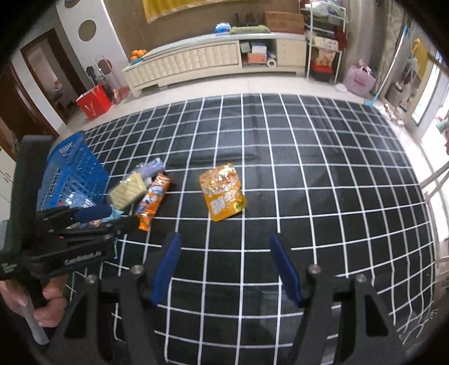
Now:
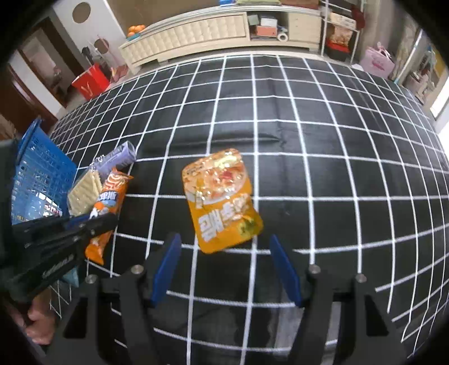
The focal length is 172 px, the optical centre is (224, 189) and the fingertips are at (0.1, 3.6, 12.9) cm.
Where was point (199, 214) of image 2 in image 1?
[211, 200]
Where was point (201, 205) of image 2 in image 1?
[211, 195]
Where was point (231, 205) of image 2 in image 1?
[229, 193]
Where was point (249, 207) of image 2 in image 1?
[240, 193]
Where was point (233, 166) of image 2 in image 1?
[230, 173]
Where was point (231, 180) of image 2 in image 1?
[229, 180]
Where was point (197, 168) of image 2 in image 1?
[208, 175]
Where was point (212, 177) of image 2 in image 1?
[218, 179]
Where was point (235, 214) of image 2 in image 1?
[232, 198]
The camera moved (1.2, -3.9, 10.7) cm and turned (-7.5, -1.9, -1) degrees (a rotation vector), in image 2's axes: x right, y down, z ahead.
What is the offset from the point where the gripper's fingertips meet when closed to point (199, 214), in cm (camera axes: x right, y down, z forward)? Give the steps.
Match in image 1: (211, 200)
Lens distortion: small
Without the rotation = (211, 200) rotated by (7.5, 1.9, 1) degrees = (217, 177)
Disparity in y = 177 - 214 = -37 px
Pixels from centre = 177 - 189 = -12 px
Depth = (focal length * move down - pixels from centre * move ahead) / disparity = (172 * (-3.9) - (-12) * 10.7) / (-37) = (-670.8 - (-128.4)) / (-37) = -542.4 / (-37) = 14.7 cm
Right of the camera = (x - centre x) * depth / focal length = (199 - 224) * 14.7 / 172 = -2.1 cm
Down from the camera = (y - centre y) * depth / focal length = (214 - 189) * 14.7 / 172 = 2.1 cm
Offset = (right, down, depth) - fingertips = (-2.1, 2.1, 14.7) - (0.1, 3.6, 12.9) = (-2.2, -1.5, 1.8) cm
Is that point where the fingertips would close? no
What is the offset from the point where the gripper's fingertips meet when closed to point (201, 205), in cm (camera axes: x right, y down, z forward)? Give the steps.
Match in image 1: (211, 195)
Lens distortion: small
Without the rotation = (211, 195) rotated by (7.5, 1.9, 1) degrees = (217, 172)
Disparity in y = 172 - 205 = -33 px
Pixels from centre = 172 - 189 = -17 px
Depth = (focal length * move down - pixels from centre * move ahead) / disparity = (172 * (-3.9) - (-17) * 10.7) / (-33) = (-670.8 - (-181.9)) / (-33) = -488.9 / (-33) = 14.8 cm
Right of the camera = (x - centre x) * depth / focal length = (201 - 224) * 14.8 / 172 = -2.0 cm
Down from the camera = (y - centre y) * depth / focal length = (205 - 189) * 14.8 / 172 = 1.4 cm
Offset = (right, down, depth) - fingertips = (-2.0, 1.4, 14.8) - (0.1, 3.6, 12.9) = (-2.1, -2.2, 1.9) cm
Is that point where the fingertips would close? no
